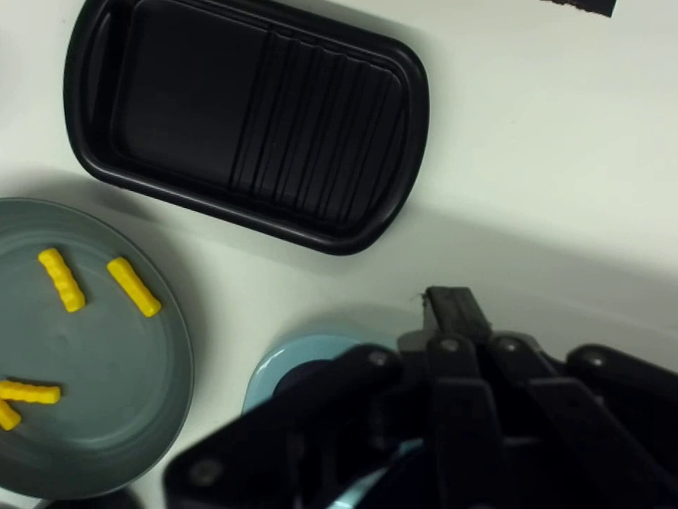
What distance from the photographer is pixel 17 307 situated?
0.440m

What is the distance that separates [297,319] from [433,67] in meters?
0.218

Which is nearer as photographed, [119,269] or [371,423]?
[371,423]

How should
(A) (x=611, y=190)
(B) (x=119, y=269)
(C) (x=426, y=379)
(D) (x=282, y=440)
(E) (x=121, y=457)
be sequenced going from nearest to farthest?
(D) (x=282, y=440) → (C) (x=426, y=379) → (A) (x=611, y=190) → (B) (x=119, y=269) → (E) (x=121, y=457)

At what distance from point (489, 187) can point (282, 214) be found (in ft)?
0.513

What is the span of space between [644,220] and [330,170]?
235 millimetres

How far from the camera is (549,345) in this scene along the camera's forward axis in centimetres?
40.4

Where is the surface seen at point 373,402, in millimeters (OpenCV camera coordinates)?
(8, 33, 115)

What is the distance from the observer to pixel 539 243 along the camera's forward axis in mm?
388

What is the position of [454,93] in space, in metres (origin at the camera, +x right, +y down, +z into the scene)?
(0.084, -0.117, 0.374)

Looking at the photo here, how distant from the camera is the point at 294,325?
0.422 metres

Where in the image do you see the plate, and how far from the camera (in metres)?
[73,346], 0.441 metres

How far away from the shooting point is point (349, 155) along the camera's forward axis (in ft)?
1.270

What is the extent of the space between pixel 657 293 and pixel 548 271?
0.273ft

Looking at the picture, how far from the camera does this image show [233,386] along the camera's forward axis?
0.438m

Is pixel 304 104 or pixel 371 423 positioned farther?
pixel 304 104

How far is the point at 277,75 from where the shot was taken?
1.254 feet

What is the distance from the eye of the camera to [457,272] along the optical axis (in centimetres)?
39.9
